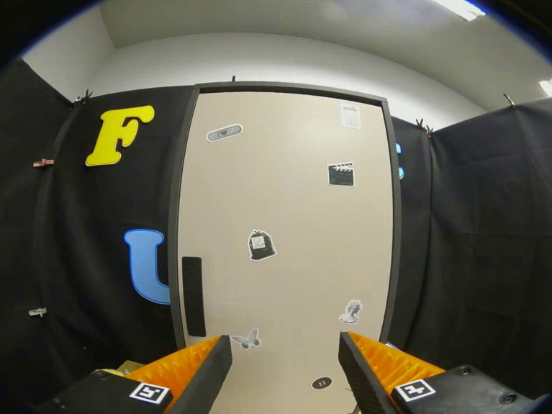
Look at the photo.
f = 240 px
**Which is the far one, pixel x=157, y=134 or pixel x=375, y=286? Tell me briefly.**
Looks like pixel x=157, y=134.

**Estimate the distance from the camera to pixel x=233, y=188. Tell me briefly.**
Approximately 14 in.

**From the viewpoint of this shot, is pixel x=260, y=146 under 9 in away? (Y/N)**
N.

